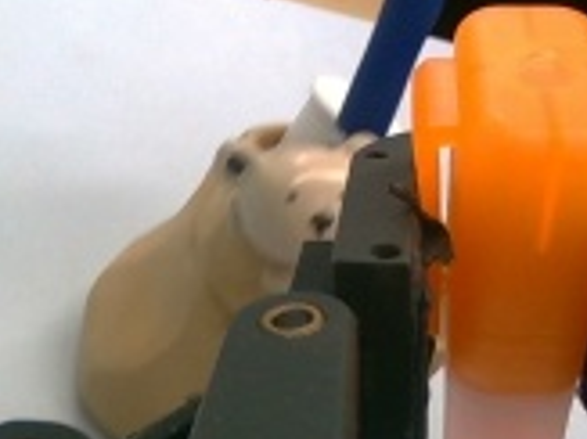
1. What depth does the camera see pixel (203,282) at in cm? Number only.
18
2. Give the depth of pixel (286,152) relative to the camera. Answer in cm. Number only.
16
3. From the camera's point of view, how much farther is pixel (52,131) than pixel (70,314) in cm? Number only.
4
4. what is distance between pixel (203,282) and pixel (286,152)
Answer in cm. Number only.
4
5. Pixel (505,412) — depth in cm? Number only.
10
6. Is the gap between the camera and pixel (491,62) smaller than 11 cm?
Yes.
